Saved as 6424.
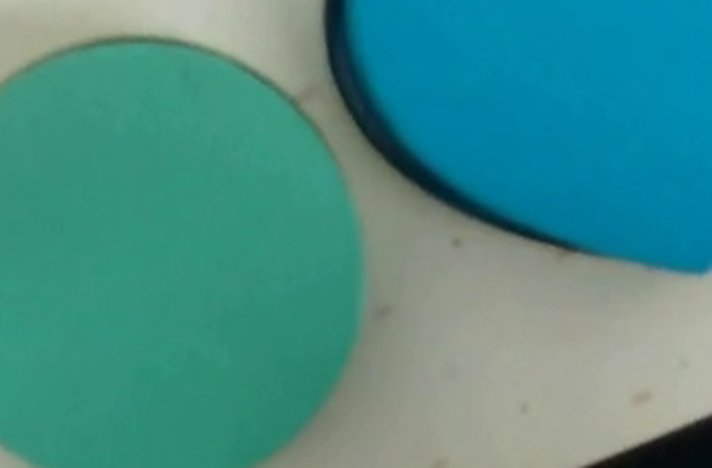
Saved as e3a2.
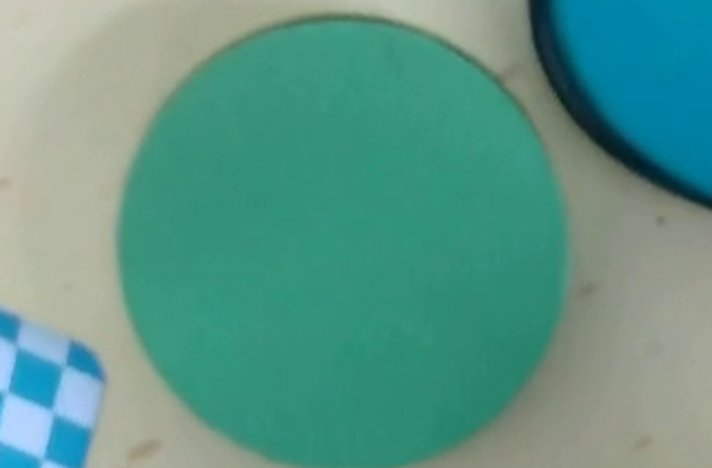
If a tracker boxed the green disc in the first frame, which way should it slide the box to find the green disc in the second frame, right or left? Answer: right
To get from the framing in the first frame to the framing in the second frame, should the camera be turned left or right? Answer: left
